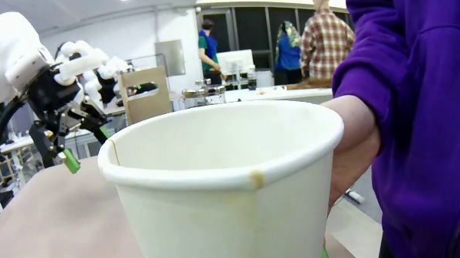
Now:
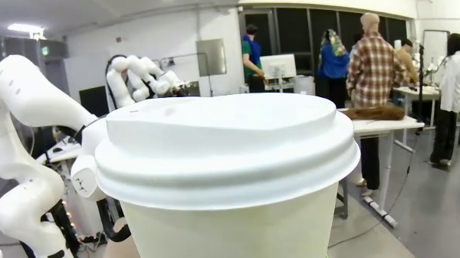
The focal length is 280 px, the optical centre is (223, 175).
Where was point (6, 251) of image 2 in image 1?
out of view
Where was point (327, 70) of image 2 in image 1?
[285, 62]
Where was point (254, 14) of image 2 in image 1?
[212, 15]
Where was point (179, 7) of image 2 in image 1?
[137, 9]
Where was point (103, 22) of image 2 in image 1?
[63, 27]
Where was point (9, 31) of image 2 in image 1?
out of view
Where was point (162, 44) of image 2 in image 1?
[121, 47]
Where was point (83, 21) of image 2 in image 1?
[43, 26]
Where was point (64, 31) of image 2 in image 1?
hidden
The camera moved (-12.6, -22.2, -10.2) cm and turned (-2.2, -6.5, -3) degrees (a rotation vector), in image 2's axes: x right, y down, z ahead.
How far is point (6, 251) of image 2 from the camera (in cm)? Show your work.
In image 1: out of view, so can't triangulate
Depth ~ 222.6 cm
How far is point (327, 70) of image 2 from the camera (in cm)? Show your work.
In image 1: (285, 62)
Lens distortion: too large to triangulate
Depth ~ 408.1 cm
